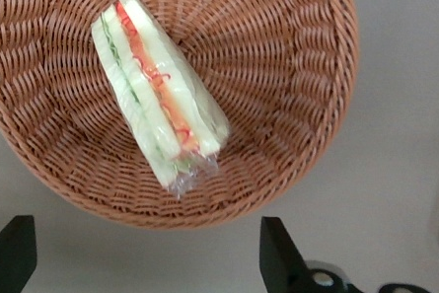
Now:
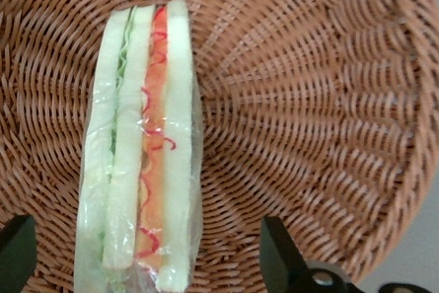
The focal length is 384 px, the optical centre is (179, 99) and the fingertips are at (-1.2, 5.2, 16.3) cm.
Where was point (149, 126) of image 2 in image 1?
[149, 74]
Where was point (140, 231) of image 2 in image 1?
[177, 132]
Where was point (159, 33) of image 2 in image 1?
[125, 18]
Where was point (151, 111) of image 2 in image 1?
[145, 66]
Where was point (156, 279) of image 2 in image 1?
[200, 150]
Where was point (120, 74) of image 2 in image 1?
[117, 57]
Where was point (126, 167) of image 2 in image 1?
[149, 104]
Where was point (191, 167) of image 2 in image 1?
[185, 81]
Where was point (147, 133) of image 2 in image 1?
[151, 79]
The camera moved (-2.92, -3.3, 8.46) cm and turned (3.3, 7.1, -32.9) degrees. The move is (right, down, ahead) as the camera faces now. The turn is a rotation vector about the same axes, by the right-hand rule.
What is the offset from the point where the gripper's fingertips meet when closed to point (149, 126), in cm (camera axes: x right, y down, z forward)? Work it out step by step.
In image 1: (149, 74)
Lens distortion: small
Without the rotation = (149, 74) rotated by (-3.3, -7.1, 32.9) degrees = (116, 69)
Parallax in y = 69 - 126 = -57 px
Pixels from centre = 69 - 99 = -30 px
Depth = (focal length * move down - pixels from centre * move ahead) / parallax = (384 * (-3.3) - (-30) * 8.46) / (-57) = (-1267.2 - (-253.8)) / (-57) = -1013.4 / (-57) = 17.8 cm
Right of the camera = (x - centre x) * depth / focal length = (149 - 179) * 17.8 / 384 = -1.4 cm
Down from the camera = (y - centre y) * depth / focal length = (126 - 99) * 17.8 / 384 = 1.3 cm
From the fingertips = (right, down, depth) - fingertips = (-1.4, 1.3, 17.8) - (-1.2, 5.2, 16.3) = (-0.2, -3.9, 1.5) cm
Would the fingertips close on that exact spot? no
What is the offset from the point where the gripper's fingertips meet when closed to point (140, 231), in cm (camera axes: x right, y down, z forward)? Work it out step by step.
In image 1: (177, 132)
Lens distortion: small
Without the rotation = (177, 132) rotated by (-3.3, -7.1, 32.9) degrees = (107, 134)
Parallax in y = 134 - 231 = -97 px
Pixels from centre = 134 - 99 = 35 px
Depth = (focal length * move down - pixels from centre * move ahead) / parallax = (384 * (-3.3) - 35 * 8.46) / (-97) = (-1267.2 - 296.1) / (-97) = -1563.3 / (-97) = 16.1 cm
Right of the camera = (x - centre x) * depth / focal length = (140 - 179) * 16.1 / 384 = -1.6 cm
Down from the camera = (y - centre y) * depth / focal length = (231 - 99) * 16.1 / 384 = 5.5 cm
From the fingertips = (right, down, depth) - fingertips = (-1.6, 5.5, 16.1) - (-1.2, 5.2, 16.3) = (-0.4, 0.3, -0.2) cm
Would the fingertips close on that exact spot? yes
